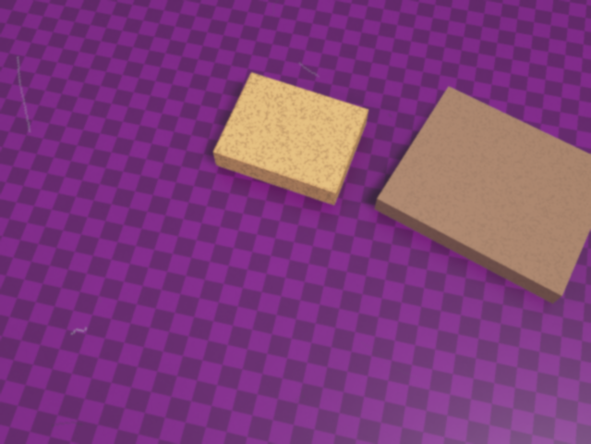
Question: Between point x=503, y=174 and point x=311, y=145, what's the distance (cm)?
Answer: 9.2

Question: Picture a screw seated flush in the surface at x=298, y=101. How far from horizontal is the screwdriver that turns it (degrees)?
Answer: 90

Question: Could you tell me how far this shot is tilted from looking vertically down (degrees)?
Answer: 23

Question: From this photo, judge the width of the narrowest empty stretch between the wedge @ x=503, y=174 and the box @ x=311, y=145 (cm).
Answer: 1.8

